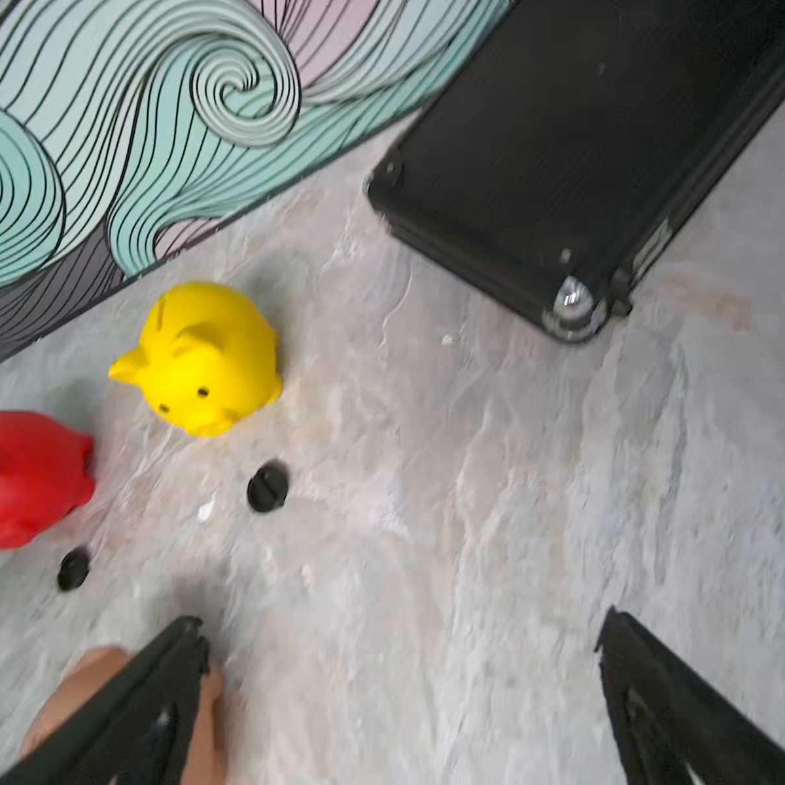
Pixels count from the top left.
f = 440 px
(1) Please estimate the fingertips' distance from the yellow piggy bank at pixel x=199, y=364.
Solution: 283 millimetres
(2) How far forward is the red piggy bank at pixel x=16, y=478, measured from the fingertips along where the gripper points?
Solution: 247 millimetres
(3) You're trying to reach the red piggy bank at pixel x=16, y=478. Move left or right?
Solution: left
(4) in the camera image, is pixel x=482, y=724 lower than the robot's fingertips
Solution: yes
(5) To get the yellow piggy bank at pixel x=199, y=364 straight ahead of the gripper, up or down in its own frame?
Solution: down
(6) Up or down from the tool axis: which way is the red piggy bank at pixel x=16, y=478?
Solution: down
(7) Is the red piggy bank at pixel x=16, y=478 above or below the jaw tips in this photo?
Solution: above
